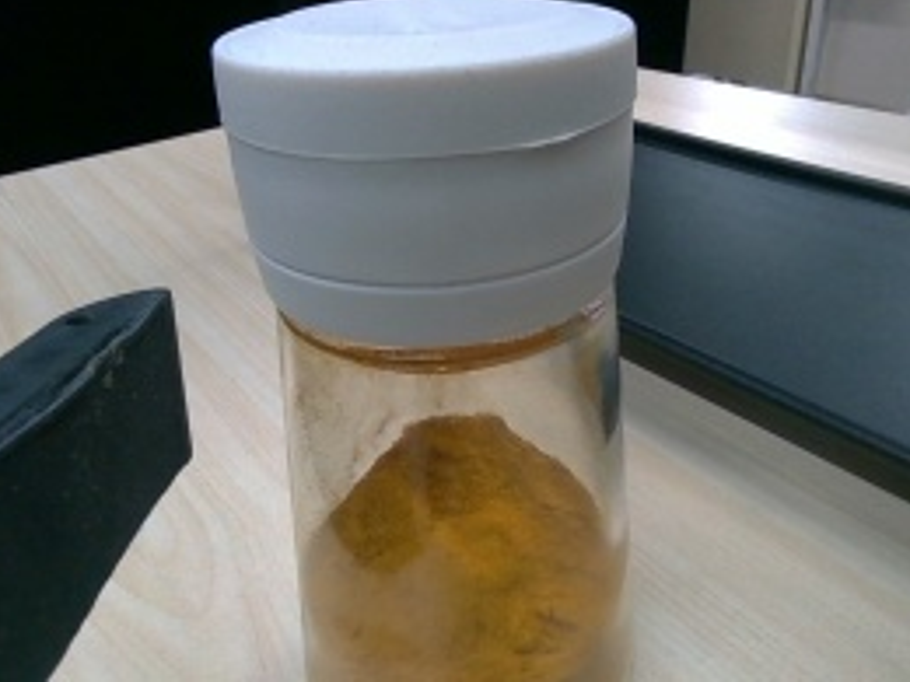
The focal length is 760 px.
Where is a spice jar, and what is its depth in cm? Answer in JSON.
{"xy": [432, 110], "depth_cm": 8.5}
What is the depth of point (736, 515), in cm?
19.4
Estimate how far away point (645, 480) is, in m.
0.207
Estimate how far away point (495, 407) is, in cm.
10.5
